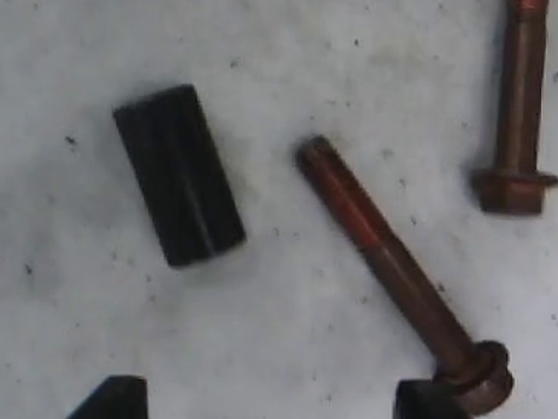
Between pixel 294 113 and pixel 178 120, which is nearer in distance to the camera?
pixel 178 120

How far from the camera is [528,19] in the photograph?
18.1 cm

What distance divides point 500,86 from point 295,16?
2.18 inches

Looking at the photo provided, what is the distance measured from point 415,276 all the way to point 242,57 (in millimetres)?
63

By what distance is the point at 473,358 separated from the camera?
0.18 metres

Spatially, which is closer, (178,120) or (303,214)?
(178,120)

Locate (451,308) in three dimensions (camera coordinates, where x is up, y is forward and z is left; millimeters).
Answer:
(-24, 187, -42)

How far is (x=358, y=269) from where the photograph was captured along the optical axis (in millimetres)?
178

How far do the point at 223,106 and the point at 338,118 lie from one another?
0.090 ft

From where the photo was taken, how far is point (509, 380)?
0.18 metres

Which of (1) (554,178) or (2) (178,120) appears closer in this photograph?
(2) (178,120)

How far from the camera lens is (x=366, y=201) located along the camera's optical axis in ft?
0.56

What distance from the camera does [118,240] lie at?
0.16 metres

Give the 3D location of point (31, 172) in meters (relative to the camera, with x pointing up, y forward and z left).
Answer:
(0.008, 0.152, 0.050)

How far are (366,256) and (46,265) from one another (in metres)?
0.07

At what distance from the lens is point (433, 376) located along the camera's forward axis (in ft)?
0.60

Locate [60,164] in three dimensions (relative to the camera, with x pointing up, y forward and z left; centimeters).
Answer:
(0.9, 15.4, 4.5)

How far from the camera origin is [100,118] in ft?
0.51

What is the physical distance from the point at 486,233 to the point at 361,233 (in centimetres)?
3.9

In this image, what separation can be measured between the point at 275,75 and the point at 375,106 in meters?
0.03

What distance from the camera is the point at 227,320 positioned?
168 mm
